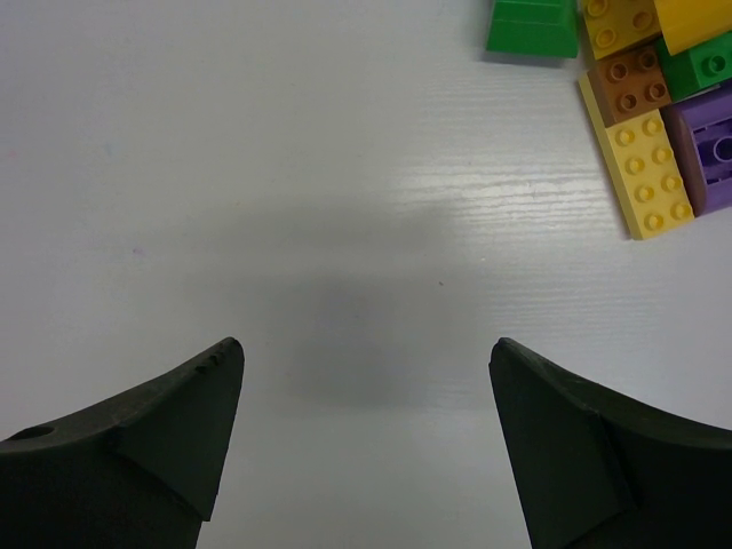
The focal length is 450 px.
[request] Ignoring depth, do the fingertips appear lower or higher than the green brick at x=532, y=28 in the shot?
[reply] lower
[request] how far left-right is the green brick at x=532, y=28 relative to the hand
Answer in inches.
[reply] 3in right
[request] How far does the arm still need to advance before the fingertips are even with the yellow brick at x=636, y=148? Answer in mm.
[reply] 128mm
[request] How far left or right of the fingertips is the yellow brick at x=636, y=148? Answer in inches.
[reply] 6in right
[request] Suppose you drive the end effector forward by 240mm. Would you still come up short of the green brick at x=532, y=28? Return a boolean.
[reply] false
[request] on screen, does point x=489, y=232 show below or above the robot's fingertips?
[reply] above
